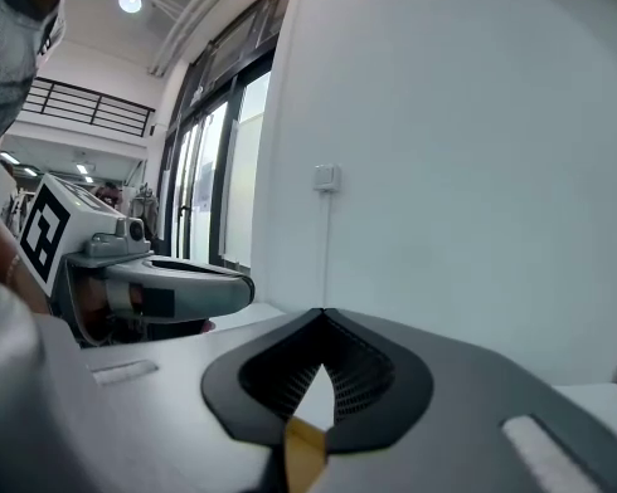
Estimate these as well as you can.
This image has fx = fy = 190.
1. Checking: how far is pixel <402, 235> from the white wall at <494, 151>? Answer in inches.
About 12.9 in apart.
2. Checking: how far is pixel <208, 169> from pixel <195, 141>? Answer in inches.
About 26.5 in apart.
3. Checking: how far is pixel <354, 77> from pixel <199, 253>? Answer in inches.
About 81.1 in apart.
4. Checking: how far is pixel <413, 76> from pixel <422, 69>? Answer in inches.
About 1.4 in apart.
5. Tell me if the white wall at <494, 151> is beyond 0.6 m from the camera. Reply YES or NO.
NO
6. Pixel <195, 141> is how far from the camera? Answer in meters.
2.014 m from the camera.
